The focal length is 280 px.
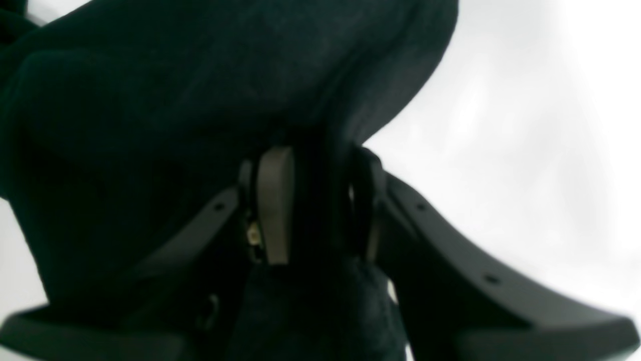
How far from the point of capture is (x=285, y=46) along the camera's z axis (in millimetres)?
106

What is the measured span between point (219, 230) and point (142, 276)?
19mm

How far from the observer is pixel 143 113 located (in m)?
0.115

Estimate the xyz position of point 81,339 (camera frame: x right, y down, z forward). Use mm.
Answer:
(-36, 24, 41)

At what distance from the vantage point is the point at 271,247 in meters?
0.093

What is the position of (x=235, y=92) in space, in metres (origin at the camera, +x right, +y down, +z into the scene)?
(-0.034, -0.036, 0.110)

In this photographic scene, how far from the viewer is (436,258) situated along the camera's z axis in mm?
61

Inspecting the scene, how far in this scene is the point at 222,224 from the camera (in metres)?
0.073

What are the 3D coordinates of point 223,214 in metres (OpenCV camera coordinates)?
(-0.028, 0.009, 0.078)

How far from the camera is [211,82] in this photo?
0.363 feet

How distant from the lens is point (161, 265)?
0.197ft

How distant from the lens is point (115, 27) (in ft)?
0.388

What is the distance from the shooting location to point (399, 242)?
0.075 meters
